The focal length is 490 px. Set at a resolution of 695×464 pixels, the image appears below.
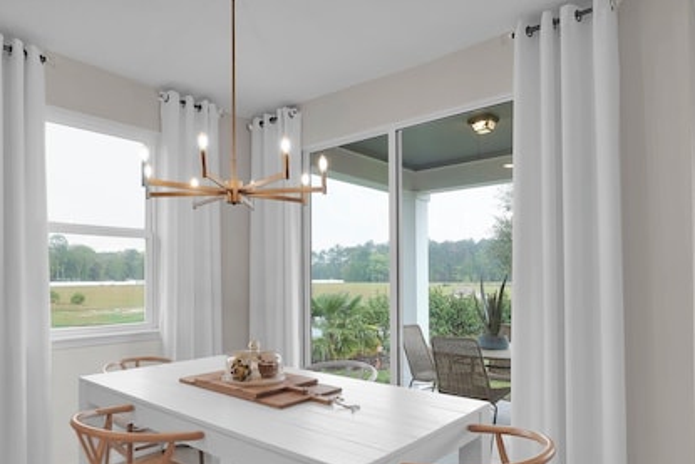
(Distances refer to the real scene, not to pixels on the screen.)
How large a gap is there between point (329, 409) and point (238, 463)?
44 centimetres

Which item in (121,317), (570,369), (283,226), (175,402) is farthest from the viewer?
(283,226)

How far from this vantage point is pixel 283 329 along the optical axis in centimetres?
397

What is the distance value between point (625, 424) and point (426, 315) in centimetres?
139

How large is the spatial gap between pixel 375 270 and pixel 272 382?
180cm

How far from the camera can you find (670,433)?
2.46 meters

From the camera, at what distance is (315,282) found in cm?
415

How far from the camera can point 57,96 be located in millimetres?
3092

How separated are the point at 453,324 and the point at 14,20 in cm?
325

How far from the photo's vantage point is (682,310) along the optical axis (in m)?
2.48

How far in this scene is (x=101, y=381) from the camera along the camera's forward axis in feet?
7.21

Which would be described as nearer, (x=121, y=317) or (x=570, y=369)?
(x=570, y=369)

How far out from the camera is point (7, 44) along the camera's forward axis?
276 cm

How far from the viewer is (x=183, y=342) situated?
11.6 ft

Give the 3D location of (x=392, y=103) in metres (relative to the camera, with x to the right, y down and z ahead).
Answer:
(0.30, -0.91, 3.66)

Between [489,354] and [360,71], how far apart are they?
6.96 feet

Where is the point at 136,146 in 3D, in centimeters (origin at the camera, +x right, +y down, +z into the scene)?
(-159, -64, 361)

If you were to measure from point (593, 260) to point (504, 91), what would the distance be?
1.15m

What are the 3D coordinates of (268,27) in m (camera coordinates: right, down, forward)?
(-0.47, -1.18, 2.94)

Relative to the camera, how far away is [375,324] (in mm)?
3779

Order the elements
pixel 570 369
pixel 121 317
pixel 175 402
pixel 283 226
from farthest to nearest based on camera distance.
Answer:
pixel 283 226, pixel 121 317, pixel 570 369, pixel 175 402

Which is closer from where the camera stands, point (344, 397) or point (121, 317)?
point (344, 397)

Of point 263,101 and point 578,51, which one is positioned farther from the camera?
point 263,101
